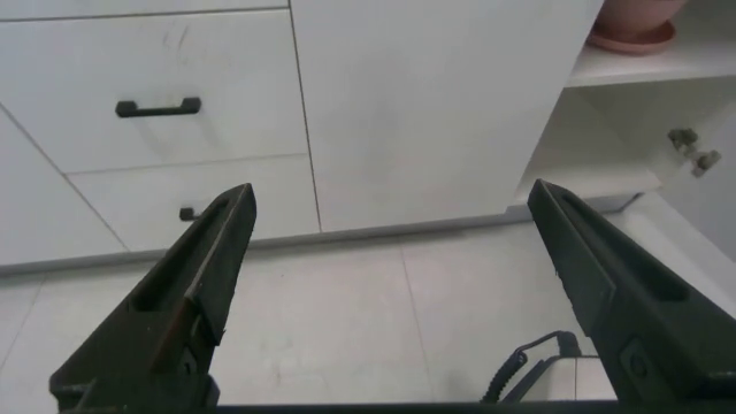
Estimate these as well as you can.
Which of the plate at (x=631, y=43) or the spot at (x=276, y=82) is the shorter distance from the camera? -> the spot at (x=276, y=82)
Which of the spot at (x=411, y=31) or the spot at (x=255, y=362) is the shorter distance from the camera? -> the spot at (x=411, y=31)
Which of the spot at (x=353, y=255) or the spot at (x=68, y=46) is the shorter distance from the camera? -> the spot at (x=68, y=46)
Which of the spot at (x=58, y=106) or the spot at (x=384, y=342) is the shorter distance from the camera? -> the spot at (x=58, y=106)
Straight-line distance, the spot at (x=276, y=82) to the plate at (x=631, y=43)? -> 0.58 m
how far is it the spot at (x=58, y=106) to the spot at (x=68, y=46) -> 0.09 m
